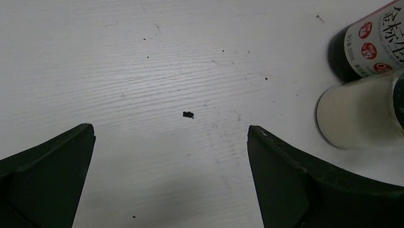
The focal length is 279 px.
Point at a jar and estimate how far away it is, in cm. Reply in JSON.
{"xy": [358, 113], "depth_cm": 21.9}
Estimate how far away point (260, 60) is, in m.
0.276
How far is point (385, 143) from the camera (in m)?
0.208
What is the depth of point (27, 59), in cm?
24.7
